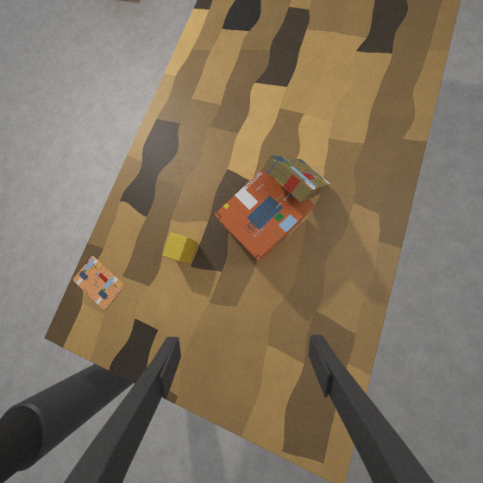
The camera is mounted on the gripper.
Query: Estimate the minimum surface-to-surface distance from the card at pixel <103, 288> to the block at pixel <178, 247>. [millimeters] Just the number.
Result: 99
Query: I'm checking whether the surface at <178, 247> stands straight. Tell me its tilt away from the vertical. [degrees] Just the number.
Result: 89
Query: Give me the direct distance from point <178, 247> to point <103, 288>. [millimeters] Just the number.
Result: 169
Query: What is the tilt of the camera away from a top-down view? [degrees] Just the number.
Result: 12
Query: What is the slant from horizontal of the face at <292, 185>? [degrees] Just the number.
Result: 38
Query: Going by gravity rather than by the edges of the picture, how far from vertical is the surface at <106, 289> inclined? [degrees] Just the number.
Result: 90
